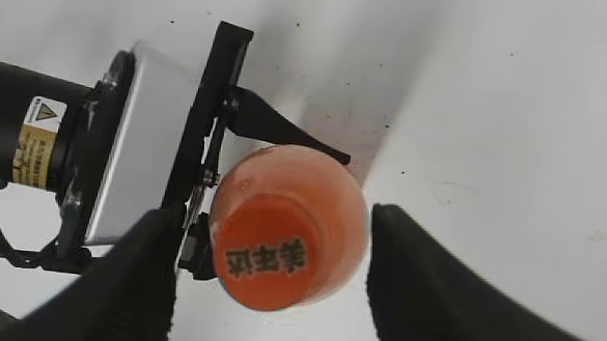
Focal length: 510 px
Q1. The cap near (265, 262) sideways from the fingers: how far? Measure in m.
A1. 0.002 m left

Q2. Find the depth of the cap near (265, 262).
1) 0.131 m 2) 0.217 m
A2. 1) 0.131 m

